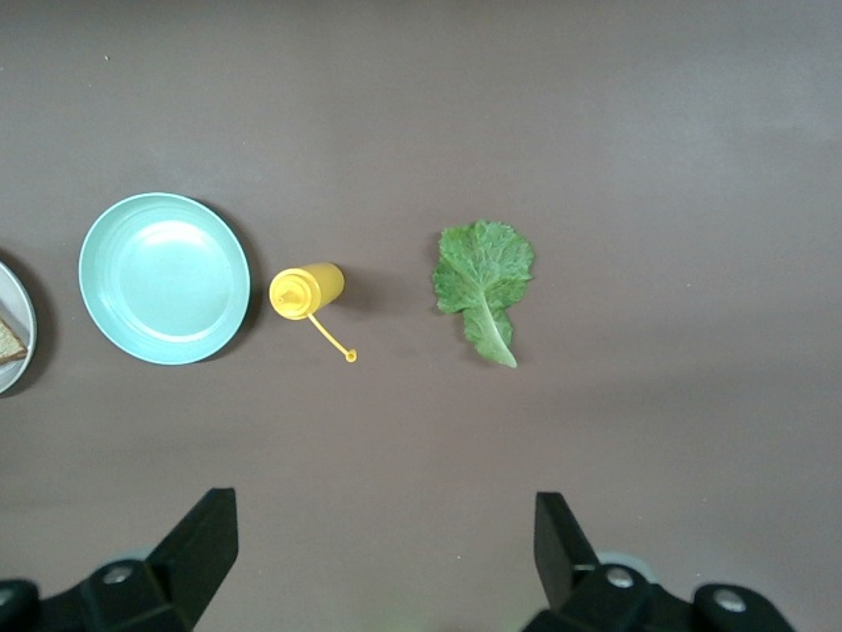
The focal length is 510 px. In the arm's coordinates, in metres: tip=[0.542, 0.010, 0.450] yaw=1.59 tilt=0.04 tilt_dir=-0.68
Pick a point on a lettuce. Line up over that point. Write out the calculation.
Lettuce: pixel (484, 279)
Where the gripper would land: (420, 313)
Offset right in the picture ≈ 0.075 m
Offset up in the picture ≈ 0.042 m
Picture right, in the arm's axes = (cos(yaw), sin(yaw)) = (cos(1.59), sin(1.59)) = (-0.019, 1.000)
Picture up, in the arm's axes = (-sin(yaw), cos(yaw)) = (-1.000, -0.019)
Move = offset right × picture right + offset up × picture up = 0.075 × (-0.019, 1.000) + 0.042 × (-1.000, -0.019) = (-0.043, 0.074) m
Goal = tip + move = (0.542, 0.010) + (-0.043, 0.074) = (0.499, 0.084) m
Length of the move = √((-0.043)² + 0.074²) = 0.086 m
Already lined up (within 0.02 m)? 0.086 ≥ 0.02, so no
